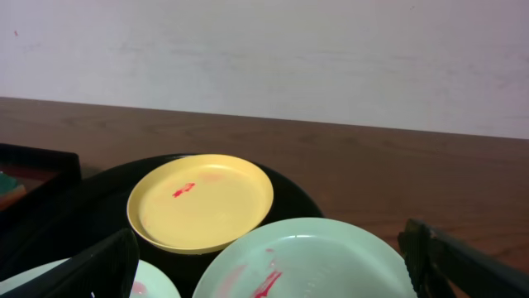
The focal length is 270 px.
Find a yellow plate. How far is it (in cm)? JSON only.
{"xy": [201, 199], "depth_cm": 36.7}
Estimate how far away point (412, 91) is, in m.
0.55
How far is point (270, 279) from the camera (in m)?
0.26
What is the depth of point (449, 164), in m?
0.47
